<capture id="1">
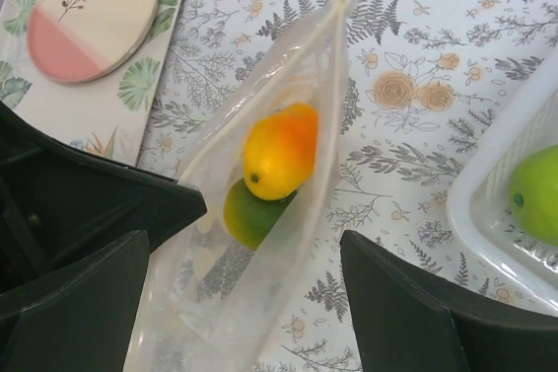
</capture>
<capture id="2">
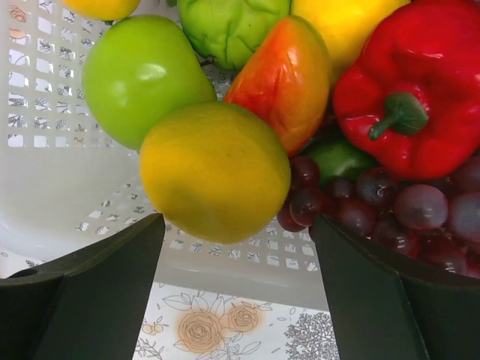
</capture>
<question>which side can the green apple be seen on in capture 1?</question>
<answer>right</answer>
